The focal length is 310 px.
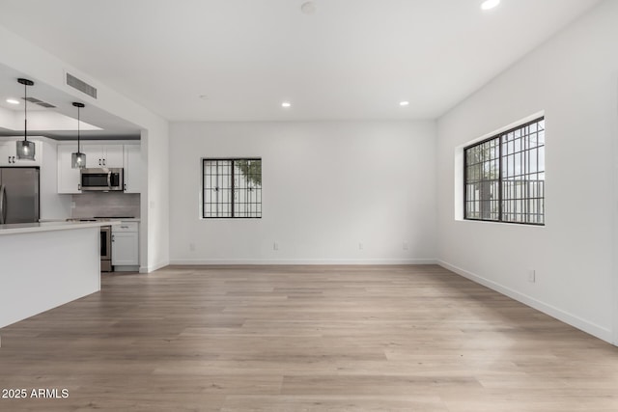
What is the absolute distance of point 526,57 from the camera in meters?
3.51

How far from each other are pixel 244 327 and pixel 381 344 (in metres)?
1.25

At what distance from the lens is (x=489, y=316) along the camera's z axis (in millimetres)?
3141

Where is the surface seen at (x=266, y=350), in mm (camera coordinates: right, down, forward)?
(-326, 1123, 2393)

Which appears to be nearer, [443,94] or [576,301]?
[576,301]

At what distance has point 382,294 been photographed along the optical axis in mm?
3982

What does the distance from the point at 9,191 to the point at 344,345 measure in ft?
20.8

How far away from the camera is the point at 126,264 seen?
556 centimetres

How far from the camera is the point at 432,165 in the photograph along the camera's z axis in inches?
241

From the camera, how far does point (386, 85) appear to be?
436 cm

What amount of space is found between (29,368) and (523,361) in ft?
11.4

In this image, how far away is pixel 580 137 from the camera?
111 inches

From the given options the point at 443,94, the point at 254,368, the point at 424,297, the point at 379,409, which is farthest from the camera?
the point at 443,94

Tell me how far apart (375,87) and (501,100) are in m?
1.64

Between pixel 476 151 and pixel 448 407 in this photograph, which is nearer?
pixel 448 407

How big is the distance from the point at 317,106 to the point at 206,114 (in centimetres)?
210

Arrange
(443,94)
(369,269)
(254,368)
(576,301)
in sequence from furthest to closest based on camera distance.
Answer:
(369,269), (443,94), (576,301), (254,368)

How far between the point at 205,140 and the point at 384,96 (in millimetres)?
3593

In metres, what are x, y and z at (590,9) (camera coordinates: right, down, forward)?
(2.44, -1.71, 2.68)

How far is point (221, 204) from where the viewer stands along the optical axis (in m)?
6.46

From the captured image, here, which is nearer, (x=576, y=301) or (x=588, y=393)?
(x=588, y=393)

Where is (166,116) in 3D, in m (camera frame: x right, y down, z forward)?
(-2.70, -1.70, 5.86)

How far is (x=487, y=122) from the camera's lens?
435 centimetres
